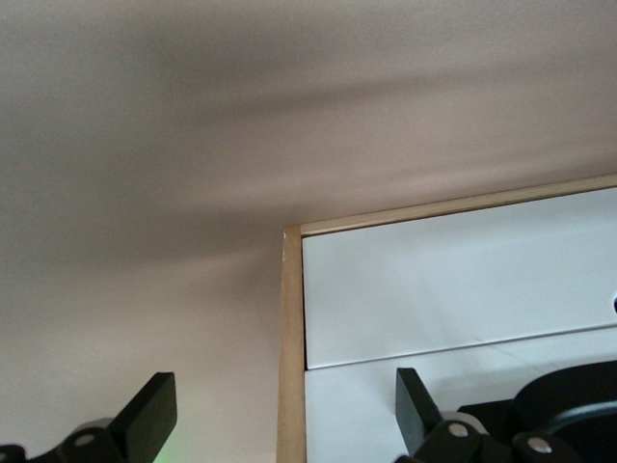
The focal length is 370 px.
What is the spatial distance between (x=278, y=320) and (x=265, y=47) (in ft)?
0.699

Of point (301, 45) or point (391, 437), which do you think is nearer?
point (391, 437)

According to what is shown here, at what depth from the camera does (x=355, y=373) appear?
0.544 feet

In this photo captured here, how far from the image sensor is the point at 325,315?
194 millimetres

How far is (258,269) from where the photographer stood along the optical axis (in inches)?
11.24

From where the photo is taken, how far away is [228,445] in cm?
45.2

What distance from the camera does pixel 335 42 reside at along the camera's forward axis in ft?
0.639

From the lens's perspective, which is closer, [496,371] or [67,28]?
[496,371]

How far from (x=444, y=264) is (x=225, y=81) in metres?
0.158

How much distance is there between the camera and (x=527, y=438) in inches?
3.87

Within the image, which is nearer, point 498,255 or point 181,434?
point 498,255

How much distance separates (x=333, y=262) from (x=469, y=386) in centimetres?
10.0

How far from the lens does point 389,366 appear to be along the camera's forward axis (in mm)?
167

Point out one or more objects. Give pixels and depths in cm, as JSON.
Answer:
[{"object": "white panel", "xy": [452, 289], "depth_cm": 19.4}]

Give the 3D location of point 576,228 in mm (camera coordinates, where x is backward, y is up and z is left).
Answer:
(-214, 4, -153)

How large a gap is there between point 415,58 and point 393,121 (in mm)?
35

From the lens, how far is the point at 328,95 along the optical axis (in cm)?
21.1

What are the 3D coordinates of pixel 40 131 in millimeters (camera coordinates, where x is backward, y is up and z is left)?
(-214, 60, 156)
